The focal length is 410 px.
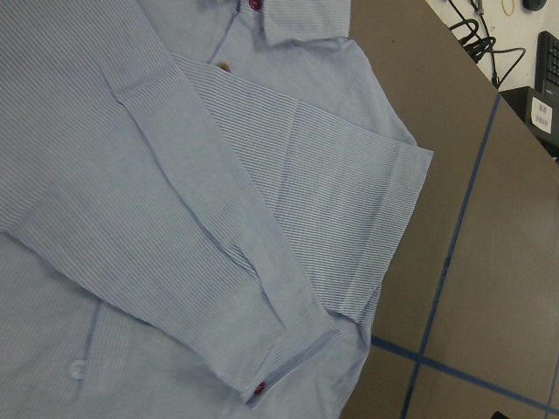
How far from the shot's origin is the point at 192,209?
0.334 m

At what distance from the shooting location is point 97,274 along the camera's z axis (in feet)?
0.954

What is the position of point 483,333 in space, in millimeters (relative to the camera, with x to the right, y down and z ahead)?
(300, 180, 599)

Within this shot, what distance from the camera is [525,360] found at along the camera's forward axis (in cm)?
67.7

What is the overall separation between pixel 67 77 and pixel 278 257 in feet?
0.730

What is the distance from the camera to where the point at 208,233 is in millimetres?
343

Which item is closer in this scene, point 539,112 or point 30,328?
point 30,328

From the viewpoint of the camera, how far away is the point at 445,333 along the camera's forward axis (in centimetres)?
54.4

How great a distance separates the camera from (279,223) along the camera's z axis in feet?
1.253

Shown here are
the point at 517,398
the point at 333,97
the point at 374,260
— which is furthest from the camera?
the point at 517,398

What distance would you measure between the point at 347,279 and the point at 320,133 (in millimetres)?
156

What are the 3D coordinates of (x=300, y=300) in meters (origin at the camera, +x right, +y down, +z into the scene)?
(0.020, 0.087, 0.396)

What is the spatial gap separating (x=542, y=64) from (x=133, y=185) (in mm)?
809

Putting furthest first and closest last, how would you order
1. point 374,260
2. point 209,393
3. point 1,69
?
point 374,260, point 209,393, point 1,69

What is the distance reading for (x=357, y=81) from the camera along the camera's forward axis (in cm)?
43.9

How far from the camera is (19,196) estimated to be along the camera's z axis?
26.1 centimetres

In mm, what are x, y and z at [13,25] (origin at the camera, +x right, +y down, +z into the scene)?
(-173, -121, 262)

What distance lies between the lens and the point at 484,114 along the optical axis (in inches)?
23.03

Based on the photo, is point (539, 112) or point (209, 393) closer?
point (209, 393)

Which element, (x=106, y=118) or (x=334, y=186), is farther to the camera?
(x=334, y=186)

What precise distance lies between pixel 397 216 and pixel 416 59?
0.194 meters

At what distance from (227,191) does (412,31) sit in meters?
0.318

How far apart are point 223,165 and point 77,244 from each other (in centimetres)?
12.9
